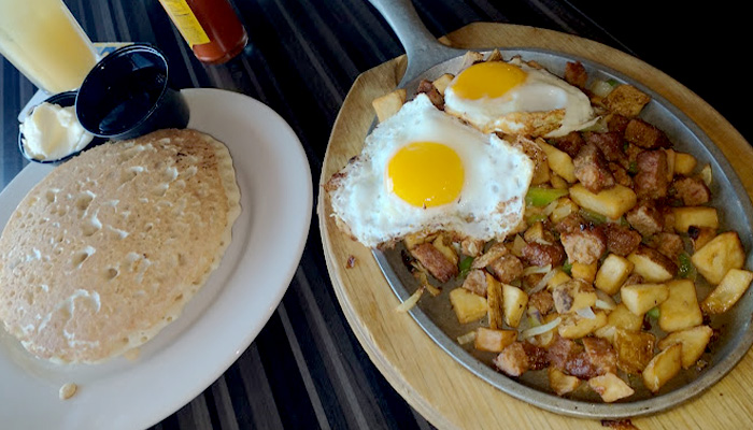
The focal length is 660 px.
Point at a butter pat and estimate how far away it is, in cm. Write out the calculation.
Pixel: (53, 132)
Endpoints: (22, 132), (93, 135)
Size in the image = √((93 - 22)² + (135 - 132)²) = 71 px
True size ≈ 4.5 cm
Distance from the camera = focal length · true size / size in the image = 660 · 4.5 / 71 = 41.8 cm
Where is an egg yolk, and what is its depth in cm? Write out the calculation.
Pixel: (426, 174)
Endpoints: (387, 170), (463, 178)
Size in the image = √((463 - 387)² + (178 - 170)²) = 76 px
True size ≈ 4.1 cm
Distance from the camera = focal length · true size / size in the image = 660 · 4.1 / 76 = 35.6 cm
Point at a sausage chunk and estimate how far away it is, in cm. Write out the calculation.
Pixel: (593, 169)
Endpoints: (583, 146), (601, 189)
Size in the image = √((601 - 583)² + (189 - 146)²) = 47 px
True size ≈ 2.4 cm
Distance from the camera = focal length · true size / size in the image = 660 · 2.4 / 47 = 33.7 cm
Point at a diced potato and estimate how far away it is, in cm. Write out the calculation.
Pixel: (605, 200)
Endpoints: (570, 197), (635, 203)
Size in the image = √((635 - 570)² + (203 - 197)²) = 65 px
True size ≈ 3.4 cm
Distance from the camera = focal length · true size / size in the image = 660 · 3.4 / 65 = 34.5 cm
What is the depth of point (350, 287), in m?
0.352
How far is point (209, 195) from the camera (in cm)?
37.6
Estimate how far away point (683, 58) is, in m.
0.422
